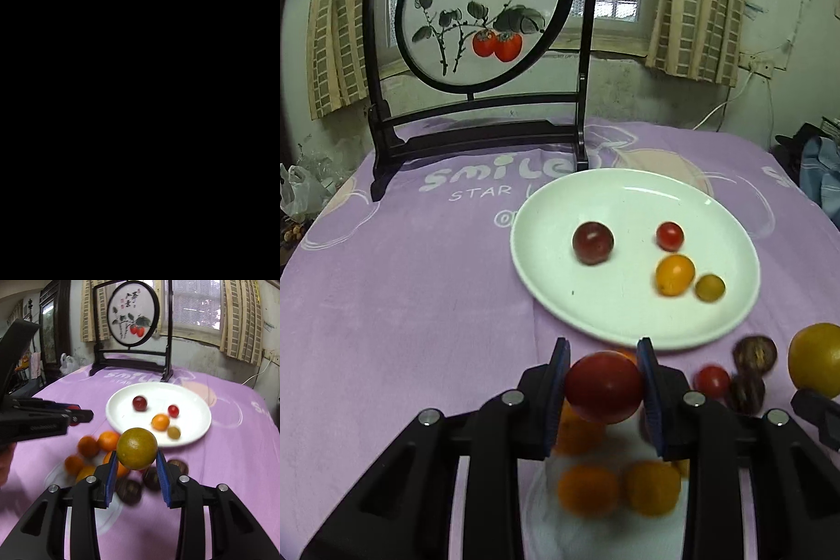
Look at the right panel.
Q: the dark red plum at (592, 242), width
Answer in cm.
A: 3.8
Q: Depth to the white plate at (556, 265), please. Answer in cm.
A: 26.9
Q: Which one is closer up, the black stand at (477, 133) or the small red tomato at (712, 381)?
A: small red tomato
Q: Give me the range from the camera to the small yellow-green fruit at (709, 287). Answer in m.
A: 0.246
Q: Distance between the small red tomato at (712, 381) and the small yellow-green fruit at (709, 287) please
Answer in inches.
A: 3.6
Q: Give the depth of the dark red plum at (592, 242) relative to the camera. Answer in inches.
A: 10.1
